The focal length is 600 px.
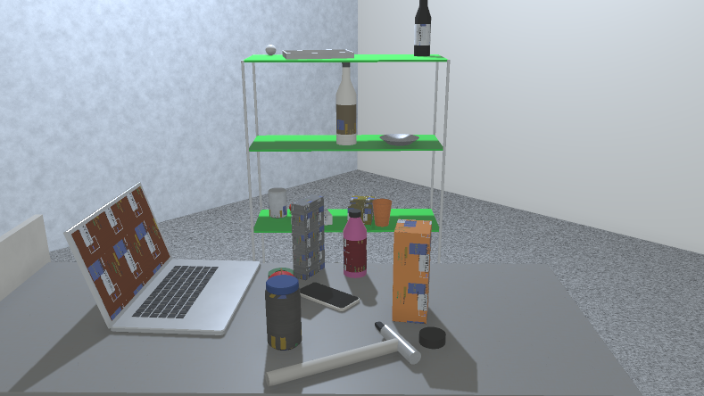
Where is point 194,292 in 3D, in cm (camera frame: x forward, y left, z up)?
(137.1, 36.2, -21.6)

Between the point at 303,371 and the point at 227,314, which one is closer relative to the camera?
the point at 303,371

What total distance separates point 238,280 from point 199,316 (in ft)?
0.598

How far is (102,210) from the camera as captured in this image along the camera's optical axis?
130.2 centimetres

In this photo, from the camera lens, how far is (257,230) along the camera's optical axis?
2288 millimetres

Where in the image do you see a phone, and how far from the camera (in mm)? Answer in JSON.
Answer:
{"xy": [328, 296], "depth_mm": 1359}

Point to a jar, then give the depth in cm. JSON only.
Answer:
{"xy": [283, 312], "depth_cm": 112.8}

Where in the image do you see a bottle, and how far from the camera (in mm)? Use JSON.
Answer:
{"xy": [354, 246], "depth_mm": 1446}

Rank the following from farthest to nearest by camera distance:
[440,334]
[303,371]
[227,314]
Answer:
[227,314], [440,334], [303,371]

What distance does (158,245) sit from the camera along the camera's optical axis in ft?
4.927

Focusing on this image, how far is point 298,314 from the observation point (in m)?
1.150

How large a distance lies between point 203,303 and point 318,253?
31.4cm

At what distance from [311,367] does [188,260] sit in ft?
1.993

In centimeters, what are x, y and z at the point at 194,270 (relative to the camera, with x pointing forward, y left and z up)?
(148.4, 39.1, -18.1)

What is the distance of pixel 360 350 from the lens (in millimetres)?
1113

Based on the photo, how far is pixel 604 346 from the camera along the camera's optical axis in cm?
117.1

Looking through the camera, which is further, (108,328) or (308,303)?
(308,303)

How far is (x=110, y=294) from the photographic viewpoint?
1.247 meters

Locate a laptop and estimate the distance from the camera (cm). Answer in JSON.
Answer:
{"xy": [150, 275], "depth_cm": 142.6}

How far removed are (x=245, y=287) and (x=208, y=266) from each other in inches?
6.62

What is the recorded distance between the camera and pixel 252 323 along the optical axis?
49.60 inches
